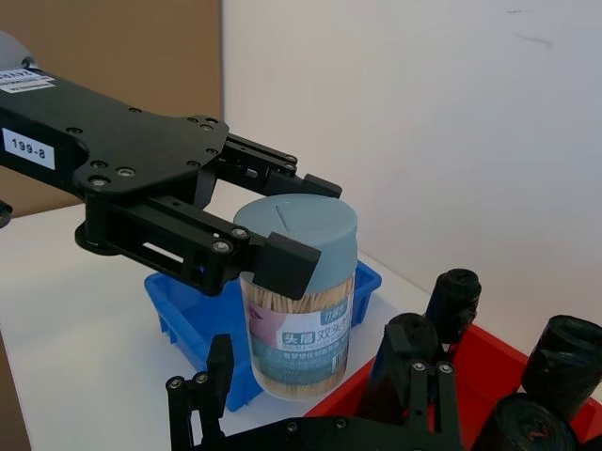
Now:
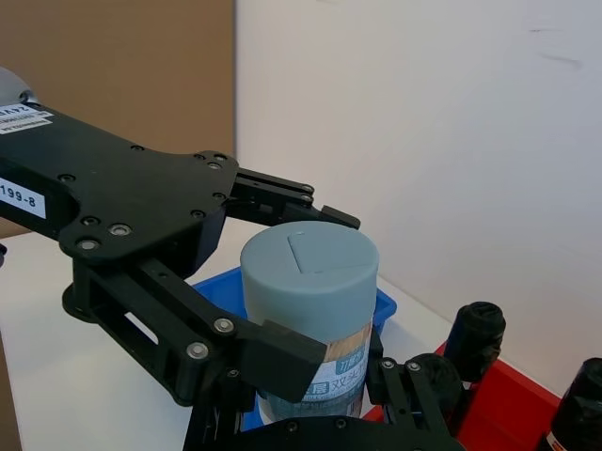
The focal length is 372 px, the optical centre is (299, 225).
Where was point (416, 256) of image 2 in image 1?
[399, 232]
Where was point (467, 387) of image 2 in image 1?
[445, 349]
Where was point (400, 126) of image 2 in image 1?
[383, 106]
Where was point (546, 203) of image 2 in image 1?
[520, 178]
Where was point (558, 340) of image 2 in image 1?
[530, 308]
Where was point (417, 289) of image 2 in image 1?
[400, 265]
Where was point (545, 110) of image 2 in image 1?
[520, 88]
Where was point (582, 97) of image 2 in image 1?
[554, 76]
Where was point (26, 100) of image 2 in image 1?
[28, 66]
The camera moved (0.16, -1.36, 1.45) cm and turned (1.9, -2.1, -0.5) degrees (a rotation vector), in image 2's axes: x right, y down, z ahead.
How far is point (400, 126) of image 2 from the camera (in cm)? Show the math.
Same point in image 1: (383, 106)
Lens distortion: small
With the camera's turn undone = (383, 106) rotated by (-1.9, 2.1, 0.5) degrees = (398, 119)
Shift in y = 119 - 126 = -7 px, too small to triangulate
Depth ~ 51.1 cm
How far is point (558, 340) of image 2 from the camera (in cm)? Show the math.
Same point in image 1: (530, 308)
Lens distortion: small
With the camera's turn undone = (530, 308) rotated by (-1.9, 2.1, 0.5) degrees = (551, 325)
Shift in y = 325 - 340 = -15 px
Pixels from centre = 325 - 225 = 100 px
Depth = (focal length * move down - pixels from centre * move ahead) / shift = (372 * (-1.36) - 100 * 1.45) / (-15) = (-505.92 - 145) / (-15) = -650.92 / (-15) = 43.4 cm
